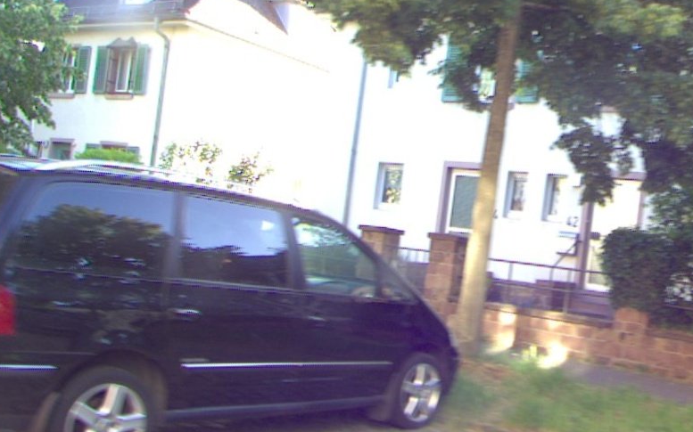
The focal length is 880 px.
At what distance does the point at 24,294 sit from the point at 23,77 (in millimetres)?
13472

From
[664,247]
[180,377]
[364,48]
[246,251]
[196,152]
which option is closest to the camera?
[180,377]

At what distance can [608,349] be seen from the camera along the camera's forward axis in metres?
12.0

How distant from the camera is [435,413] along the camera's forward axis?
731 centimetres

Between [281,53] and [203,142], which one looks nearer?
[203,142]

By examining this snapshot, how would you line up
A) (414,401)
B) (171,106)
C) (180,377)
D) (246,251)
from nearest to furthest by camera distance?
(180,377), (246,251), (414,401), (171,106)

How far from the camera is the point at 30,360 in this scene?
4778mm

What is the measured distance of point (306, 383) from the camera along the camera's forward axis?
618cm

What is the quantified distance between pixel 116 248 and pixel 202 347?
773mm

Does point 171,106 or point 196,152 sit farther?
point 171,106

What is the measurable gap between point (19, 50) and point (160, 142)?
8695mm

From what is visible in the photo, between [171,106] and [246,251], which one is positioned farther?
[171,106]

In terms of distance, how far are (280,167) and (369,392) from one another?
21.6 m

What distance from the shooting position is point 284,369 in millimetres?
6041

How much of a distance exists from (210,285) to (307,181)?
76.8ft

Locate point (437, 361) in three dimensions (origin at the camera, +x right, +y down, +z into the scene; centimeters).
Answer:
(77, 119, 744)

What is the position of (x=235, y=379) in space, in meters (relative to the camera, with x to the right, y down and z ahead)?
(-0.69, 1.00, 5.74)

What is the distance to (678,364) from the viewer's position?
37.1ft

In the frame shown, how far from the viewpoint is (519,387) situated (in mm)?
8533

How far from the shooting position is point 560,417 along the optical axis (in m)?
7.13

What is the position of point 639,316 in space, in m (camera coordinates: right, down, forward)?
(4.07, 1.34, 11.77)

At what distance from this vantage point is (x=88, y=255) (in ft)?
18.1

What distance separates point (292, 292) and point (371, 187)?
1453 cm
